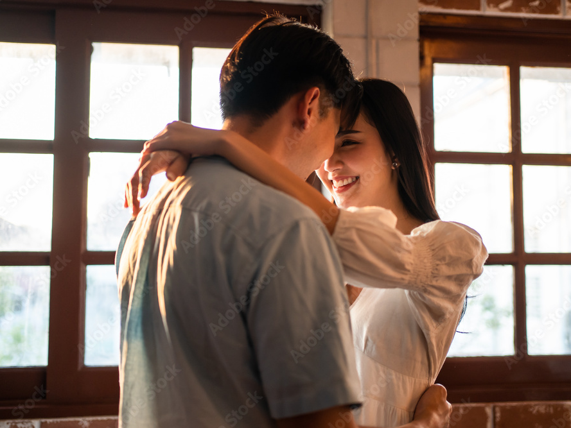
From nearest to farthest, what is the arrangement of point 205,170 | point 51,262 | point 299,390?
point 299,390
point 205,170
point 51,262

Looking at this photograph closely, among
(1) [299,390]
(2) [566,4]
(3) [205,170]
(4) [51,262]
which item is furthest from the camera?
(2) [566,4]

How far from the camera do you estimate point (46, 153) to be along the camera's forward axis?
71.7 inches

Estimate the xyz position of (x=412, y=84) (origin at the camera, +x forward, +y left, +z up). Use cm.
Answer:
(190, -52, 54)

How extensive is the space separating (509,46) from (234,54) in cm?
178

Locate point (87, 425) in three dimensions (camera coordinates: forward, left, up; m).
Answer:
(1.75, 0.76, -0.82)

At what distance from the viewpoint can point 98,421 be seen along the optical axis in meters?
1.75

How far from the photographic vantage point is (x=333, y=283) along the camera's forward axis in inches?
24.0

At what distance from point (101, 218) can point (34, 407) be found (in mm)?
765

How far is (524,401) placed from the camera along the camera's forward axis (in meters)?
2.04

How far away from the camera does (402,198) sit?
141 cm

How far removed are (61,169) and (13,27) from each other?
62cm

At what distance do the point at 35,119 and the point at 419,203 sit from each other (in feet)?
5.08

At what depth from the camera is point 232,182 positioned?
69 cm

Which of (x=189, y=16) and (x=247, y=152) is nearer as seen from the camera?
(x=247, y=152)

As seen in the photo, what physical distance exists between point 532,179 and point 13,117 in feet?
7.61

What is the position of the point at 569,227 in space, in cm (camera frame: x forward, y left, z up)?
(221, -135, -6)

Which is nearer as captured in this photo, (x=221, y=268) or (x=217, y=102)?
(x=221, y=268)

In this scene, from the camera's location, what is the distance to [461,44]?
2.12m

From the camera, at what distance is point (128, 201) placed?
0.92 meters

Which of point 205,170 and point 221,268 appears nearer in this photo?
point 221,268

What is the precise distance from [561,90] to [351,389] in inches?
87.8

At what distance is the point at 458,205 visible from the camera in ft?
6.97
